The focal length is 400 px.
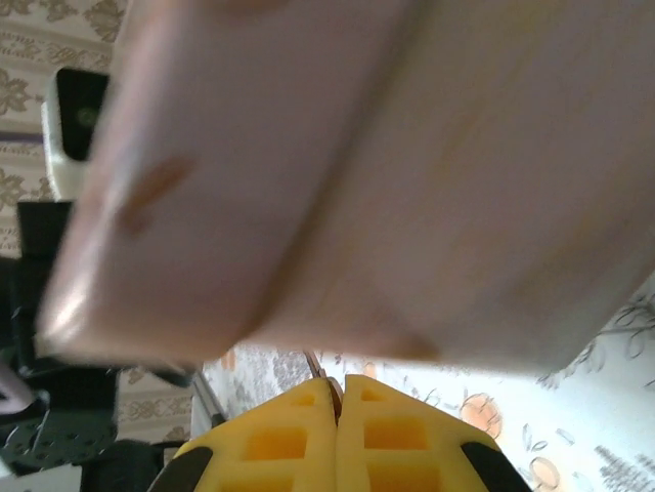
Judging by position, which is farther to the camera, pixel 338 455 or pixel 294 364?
pixel 294 364

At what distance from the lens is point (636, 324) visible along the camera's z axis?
0.100 m

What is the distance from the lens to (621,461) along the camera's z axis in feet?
0.336

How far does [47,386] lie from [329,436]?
0.778 ft

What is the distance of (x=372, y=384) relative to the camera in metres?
0.085

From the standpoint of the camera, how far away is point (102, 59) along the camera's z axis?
630mm

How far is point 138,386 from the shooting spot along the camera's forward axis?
2.198 feet

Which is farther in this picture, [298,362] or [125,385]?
[125,385]

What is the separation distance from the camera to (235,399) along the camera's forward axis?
442 millimetres

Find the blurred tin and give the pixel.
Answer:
[358, 174]

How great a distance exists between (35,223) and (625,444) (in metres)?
0.211

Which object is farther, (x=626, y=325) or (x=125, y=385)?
(x=125, y=385)

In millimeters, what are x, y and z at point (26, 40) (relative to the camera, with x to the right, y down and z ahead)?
(-450, -303, 586)

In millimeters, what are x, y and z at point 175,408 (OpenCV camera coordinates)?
(-273, 286, 698)

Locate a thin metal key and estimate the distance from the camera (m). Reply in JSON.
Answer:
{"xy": [336, 394], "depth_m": 0.081}

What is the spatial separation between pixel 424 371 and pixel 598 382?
0.073 metres

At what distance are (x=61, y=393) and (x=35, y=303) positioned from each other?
11.6cm

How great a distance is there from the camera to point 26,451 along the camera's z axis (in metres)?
0.238

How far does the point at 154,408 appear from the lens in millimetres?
682
